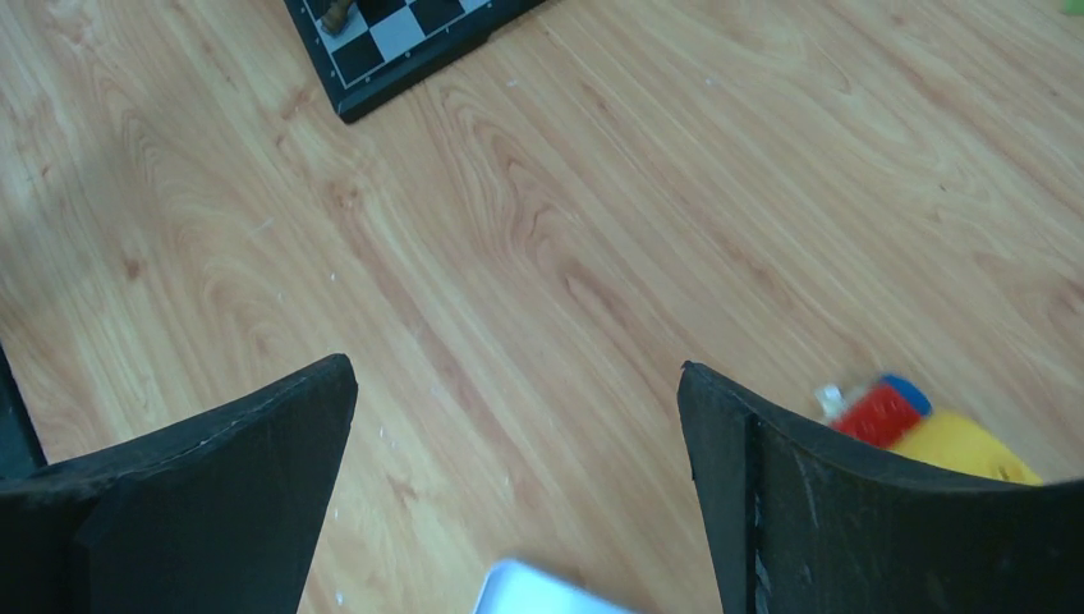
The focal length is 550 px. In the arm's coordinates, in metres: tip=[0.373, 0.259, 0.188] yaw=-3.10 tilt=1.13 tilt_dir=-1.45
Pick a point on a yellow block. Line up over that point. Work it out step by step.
Yellow block: pixel (946, 441)
Where the gripper would land: (578, 409)
Gap right in the image ≈ 0.147 m
Gap up in the image ≈ -0.019 m
Image right, in the arm's axes = (cos(yaw), sin(yaw)) = (cos(-3.10), sin(-3.10)) = (-0.999, -0.042)
Image up, in the arm's axes = (-sin(yaw), cos(yaw)) = (0.042, -0.999)
Move = gap right * image right + gap up * image up = 0.147 * (-0.999, -0.042) + (-0.019) * (0.042, -0.999) = (-0.148, 0.013) m
New position = tip + move = (0.373, 0.259) + (-0.148, 0.013) = (0.225, 0.272) m
Length of the move = sqrt((-0.148)^2 + 0.013^2) = 0.149 m
Already lined up (within 0.02 m)? 0.149 >= 0.02, so no
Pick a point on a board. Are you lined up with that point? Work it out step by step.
Board: pixel (404, 37)
Where the gripper would land: (578, 409)
Gap right in the image ≈ -0.111 m
Gap up in the image ≈ 0.246 m
Image right, in the arm's axes = (cos(yaw), sin(yaw)) = (cos(-3.10), sin(-3.10)) = (-0.999, -0.042)
Image up, in the arm's axes = (-sin(yaw), cos(yaw)) = (0.042, -0.999)
Move = gap right * image right + gap up * image up = -0.111 * (-0.999, -0.042) + 0.246 * (0.042, -0.999) = (0.121, -0.241) m
New position = tip + move = (0.373, 0.259) + (0.121, -0.241) = (0.494, 0.018) m
Length of the move = sqrt(0.121^2 + (-0.241)^2) = 0.270 m
Lined up (within 0.02 m)? 0.270 >= 0.02, so no
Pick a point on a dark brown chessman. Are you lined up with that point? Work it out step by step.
Dark brown chessman: pixel (332, 28)
Where the gripper would land: (578, 409)
Gap right in the image ≈ -0.162 m
Gap up in the image ≈ 0.257 m
Image right, in the arm's axes = (cos(yaw), sin(yaw)) = (cos(-3.10), sin(-3.10)) = (-0.999, -0.042)
Image up, in the arm's axes = (-sin(yaw), cos(yaw)) = (0.042, -0.999)
Move = gap right * image right + gap up * image up = -0.162 * (-0.999, -0.042) + 0.257 * (0.042, -0.999) = (0.173, -0.250) m
New position = tip + move = (0.373, 0.259) + (0.173, -0.250) = (0.546, 0.009) m
Length of the move = sqrt(0.173^2 + (-0.250)^2) = 0.304 m
Lined up (within 0.02 m)? 0.304 >= 0.02, so no
